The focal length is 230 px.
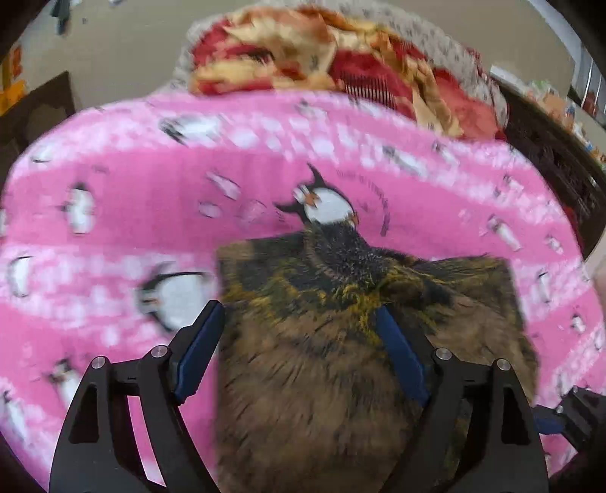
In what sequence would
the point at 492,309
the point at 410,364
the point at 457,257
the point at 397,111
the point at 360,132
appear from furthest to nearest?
1. the point at 397,111
2. the point at 360,132
3. the point at 457,257
4. the point at 492,309
5. the point at 410,364

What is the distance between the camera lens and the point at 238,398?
0.086 metres

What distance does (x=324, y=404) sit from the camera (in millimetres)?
85

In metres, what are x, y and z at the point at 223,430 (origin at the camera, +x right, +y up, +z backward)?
(-0.035, -0.083, -0.078)

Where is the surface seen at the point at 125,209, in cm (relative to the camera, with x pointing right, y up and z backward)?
(-11.4, 2.6, -12.0)

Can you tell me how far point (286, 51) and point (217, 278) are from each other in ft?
1.567

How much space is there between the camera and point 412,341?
7.9 cm

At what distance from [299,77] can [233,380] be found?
0.374 m

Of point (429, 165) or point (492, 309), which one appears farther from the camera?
point (429, 165)

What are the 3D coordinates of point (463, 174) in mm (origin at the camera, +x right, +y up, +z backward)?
(204, 92, -225)

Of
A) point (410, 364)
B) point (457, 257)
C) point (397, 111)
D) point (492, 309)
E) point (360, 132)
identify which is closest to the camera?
point (410, 364)

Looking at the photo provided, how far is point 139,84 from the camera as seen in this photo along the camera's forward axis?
2.309 ft

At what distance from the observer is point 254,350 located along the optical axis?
99 millimetres

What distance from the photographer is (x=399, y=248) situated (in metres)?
0.144

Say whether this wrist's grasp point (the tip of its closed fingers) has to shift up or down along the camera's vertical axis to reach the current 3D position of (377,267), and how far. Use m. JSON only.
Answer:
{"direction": "up", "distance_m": 0.024}

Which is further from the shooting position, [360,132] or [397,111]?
[397,111]

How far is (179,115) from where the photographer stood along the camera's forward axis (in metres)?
0.156

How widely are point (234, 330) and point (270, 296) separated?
0.025m

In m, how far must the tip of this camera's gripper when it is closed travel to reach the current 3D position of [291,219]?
0.054

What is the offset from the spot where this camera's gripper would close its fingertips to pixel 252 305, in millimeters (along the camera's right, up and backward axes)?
(-23, 7, 20)

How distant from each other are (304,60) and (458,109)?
0.532m

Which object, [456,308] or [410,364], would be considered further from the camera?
[456,308]

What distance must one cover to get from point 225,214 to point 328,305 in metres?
0.081

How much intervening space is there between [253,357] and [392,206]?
0.424 feet

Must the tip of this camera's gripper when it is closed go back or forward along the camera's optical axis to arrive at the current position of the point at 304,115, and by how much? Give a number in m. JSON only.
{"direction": "forward", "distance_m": 0.064}

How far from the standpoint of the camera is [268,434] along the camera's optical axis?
7.6 cm

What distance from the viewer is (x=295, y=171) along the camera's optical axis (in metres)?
0.151
